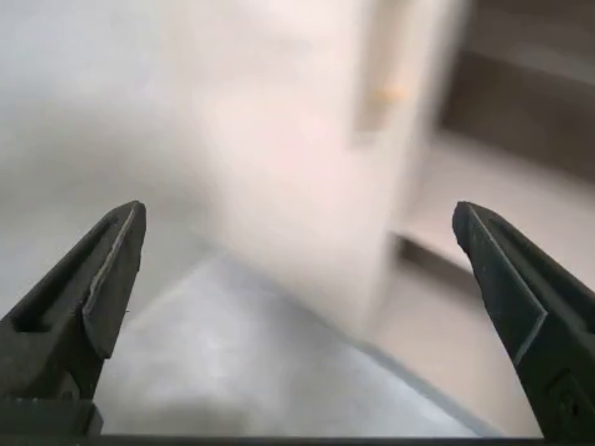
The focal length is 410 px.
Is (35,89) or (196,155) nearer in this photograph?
(35,89)

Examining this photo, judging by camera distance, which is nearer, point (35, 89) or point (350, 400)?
point (35, 89)

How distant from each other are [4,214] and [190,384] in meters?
0.454

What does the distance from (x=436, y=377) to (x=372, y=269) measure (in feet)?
0.766

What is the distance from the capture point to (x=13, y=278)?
608 mm

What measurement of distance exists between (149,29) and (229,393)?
2.123 ft

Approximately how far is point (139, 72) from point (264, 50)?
0.808 ft

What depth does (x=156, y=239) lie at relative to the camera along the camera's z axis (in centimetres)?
81.3

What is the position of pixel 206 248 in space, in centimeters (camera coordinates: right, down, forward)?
(-21.7, 6.1, 95.3)

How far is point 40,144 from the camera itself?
542 mm

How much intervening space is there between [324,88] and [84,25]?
1.076ft

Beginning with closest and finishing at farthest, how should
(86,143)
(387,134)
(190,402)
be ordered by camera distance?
1. (387,134)
2. (86,143)
3. (190,402)

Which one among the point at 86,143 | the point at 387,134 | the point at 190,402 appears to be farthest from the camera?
the point at 190,402

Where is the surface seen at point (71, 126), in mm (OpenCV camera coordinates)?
(-325, -138, 563)

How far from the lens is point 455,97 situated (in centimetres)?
72.0

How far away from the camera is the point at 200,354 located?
2.716 ft

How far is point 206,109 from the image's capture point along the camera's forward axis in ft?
1.979

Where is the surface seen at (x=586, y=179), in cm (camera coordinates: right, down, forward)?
(39.7, -6.1, 58.3)

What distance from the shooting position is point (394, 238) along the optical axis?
20.52 inches

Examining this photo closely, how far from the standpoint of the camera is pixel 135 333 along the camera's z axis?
2.812 feet

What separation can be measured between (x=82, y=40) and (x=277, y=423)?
0.692 m

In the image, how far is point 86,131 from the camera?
0.583 metres

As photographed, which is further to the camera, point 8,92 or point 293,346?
point 293,346
